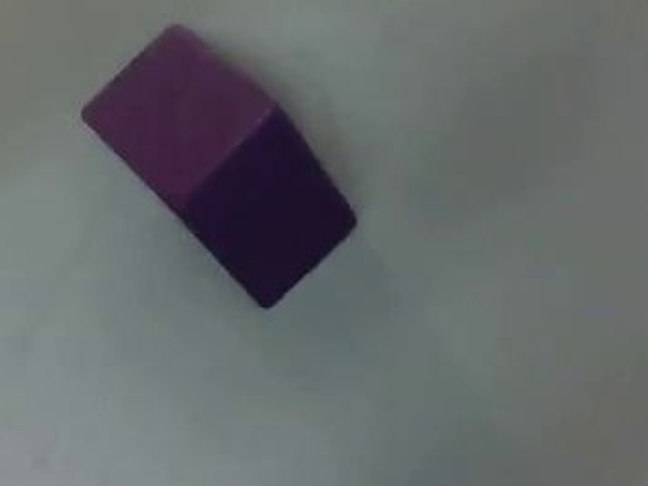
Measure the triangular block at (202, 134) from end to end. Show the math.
Physical size ≈ 5.6 cm
Edges: (131, 60), (321, 260)
Size in pixels = √((321 − 131)² + (260 − 60)²) = 276 px
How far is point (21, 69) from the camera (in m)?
0.234
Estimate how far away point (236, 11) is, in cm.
23.7
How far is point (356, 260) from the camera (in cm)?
24.2
